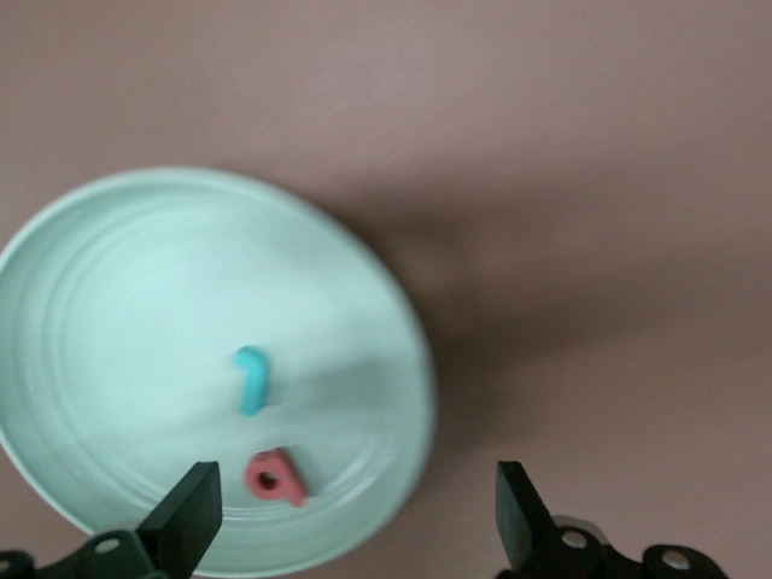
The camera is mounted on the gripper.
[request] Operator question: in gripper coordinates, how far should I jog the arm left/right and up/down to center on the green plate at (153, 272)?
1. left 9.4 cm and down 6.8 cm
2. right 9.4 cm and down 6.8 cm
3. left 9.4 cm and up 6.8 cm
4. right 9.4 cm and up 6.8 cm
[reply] 3
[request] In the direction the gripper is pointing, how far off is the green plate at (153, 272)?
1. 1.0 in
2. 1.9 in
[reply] 2
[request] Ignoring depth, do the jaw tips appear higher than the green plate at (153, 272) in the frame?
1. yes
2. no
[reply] 2
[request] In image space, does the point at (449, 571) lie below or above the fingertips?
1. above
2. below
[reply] 2
